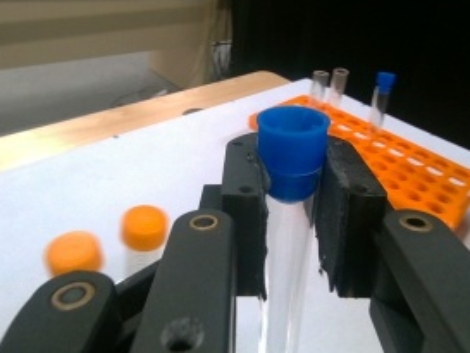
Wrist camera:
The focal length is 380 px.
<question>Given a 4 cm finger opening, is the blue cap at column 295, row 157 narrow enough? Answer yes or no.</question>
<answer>Yes</answer>
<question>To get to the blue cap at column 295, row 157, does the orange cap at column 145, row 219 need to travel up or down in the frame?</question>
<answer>Up</answer>
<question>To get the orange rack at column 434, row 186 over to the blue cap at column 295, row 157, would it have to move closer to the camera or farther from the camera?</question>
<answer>Closer</answer>
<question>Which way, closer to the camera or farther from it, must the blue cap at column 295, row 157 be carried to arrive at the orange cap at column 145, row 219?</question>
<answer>Farther</answer>
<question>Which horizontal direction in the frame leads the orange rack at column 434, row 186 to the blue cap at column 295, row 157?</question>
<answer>Left</answer>
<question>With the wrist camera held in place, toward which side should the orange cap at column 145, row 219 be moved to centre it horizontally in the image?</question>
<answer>Right</answer>
